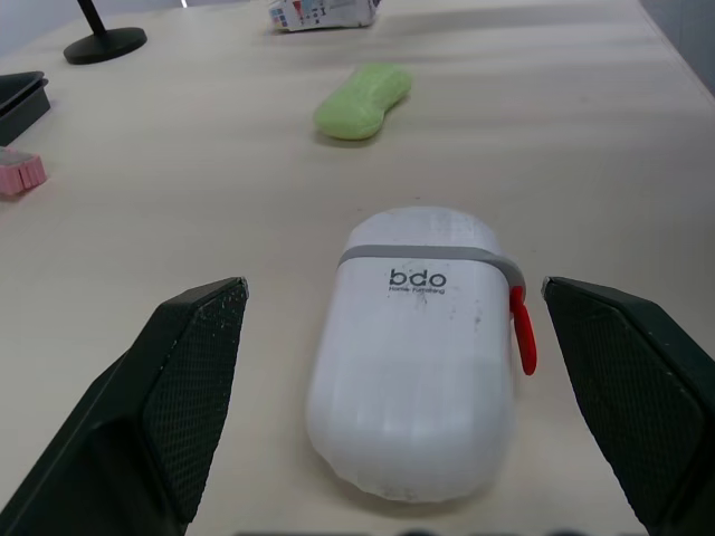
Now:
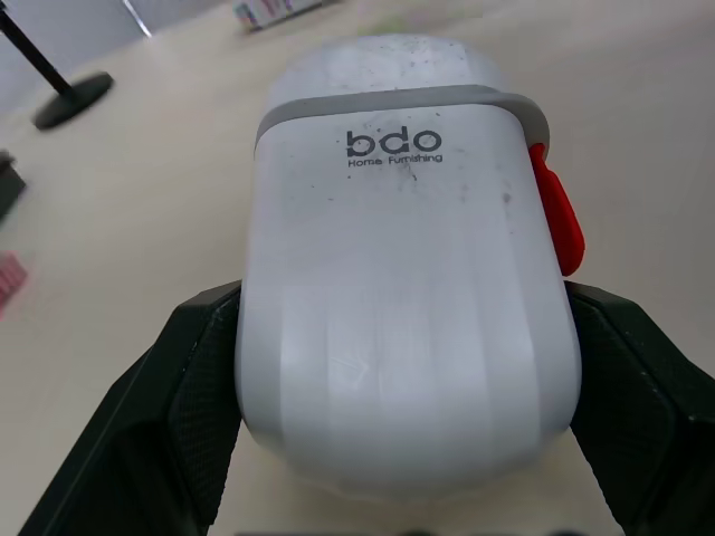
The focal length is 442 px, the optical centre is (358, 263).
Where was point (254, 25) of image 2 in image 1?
[284, 27]
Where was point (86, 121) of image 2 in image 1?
[116, 66]
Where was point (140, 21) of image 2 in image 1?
out of view
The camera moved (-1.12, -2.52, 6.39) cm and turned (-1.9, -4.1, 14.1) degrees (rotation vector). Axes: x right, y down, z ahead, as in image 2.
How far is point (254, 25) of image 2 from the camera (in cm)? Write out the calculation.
Same point in image 1: (284, 27)
Lens distortion: small
Without the rotation = (284, 27) rotated by (1.9, 4.1, -14.1) degrees = (258, 33)
Shift in y = 33 - 25 = 8 px, too small to triangulate
Estimated depth: about 41.0 cm
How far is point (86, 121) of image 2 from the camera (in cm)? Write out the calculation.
Same point in image 1: (116, 66)
Lens distortion: small
Without the rotation = (116, 66) rotated by (1.9, 4.1, -14.1) degrees = (112, 116)
Shift in x = 112 - 86 = 26 px
Pixels from centre = 112 - 358 = -246 px
Depth = (focal length * move right - pixels from centre * move ahead) / shift = (442 * (-1.12) - (-246) * 6.39) / 26 = (-495.04 - (-1571.94)) / 26 = 1076.9 / 26 = 41.4 cm
